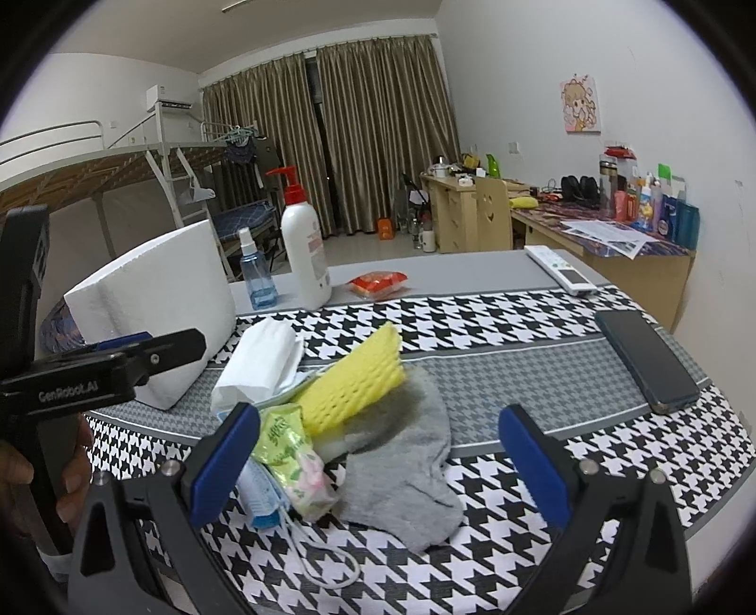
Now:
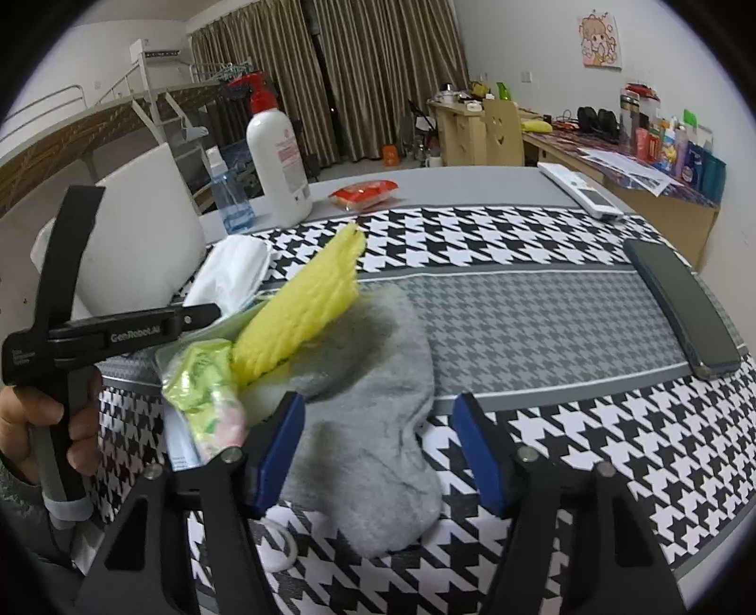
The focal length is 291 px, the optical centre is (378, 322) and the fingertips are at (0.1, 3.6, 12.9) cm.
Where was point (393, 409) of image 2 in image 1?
[423, 453]
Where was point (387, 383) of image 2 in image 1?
[418, 435]
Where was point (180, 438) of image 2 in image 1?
[262, 485]
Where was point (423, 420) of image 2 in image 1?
[443, 461]
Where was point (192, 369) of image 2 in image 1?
[271, 430]
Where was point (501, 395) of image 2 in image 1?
[497, 442]
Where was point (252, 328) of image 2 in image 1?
[313, 397]
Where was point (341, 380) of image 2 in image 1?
[381, 435]
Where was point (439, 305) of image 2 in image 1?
[448, 381]
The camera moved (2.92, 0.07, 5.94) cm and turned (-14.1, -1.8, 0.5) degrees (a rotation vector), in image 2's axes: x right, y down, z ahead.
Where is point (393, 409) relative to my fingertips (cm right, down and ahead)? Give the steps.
Match in image 1: (423, 453)
Lens distortion: too large to triangulate
Estimated depth: about 13.2 cm
Right of the camera: about 0.7 cm
Down from the camera: about 4.1 cm
From the fingertips = (right, down, depth) - fingertips = (0.7, 4.1, 13.2) - (0.1, 3.6, 12.9) = (0.6, 0.5, 0.3) cm
Between the fingers? yes
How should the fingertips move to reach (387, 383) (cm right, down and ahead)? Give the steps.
Match in image 1: (418, 435)
Lens distortion: too large to triangulate
Estimated depth: about 13.7 cm
Right of the camera = (x - centre x) * depth / focal length = (387 - 378) * 13.7 / 291 = 0.4 cm
Down from the camera = (y - centre y) * depth / focal length = (383 - 322) * 13.7 / 291 = 2.9 cm
From the fingertips = (right, down, depth) - fingertips = (0.4, 2.9, 13.7) - (0.1, 3.6, 12.9) = (0.3, -0.7, 0.8) cm
Between the fingers? maybe
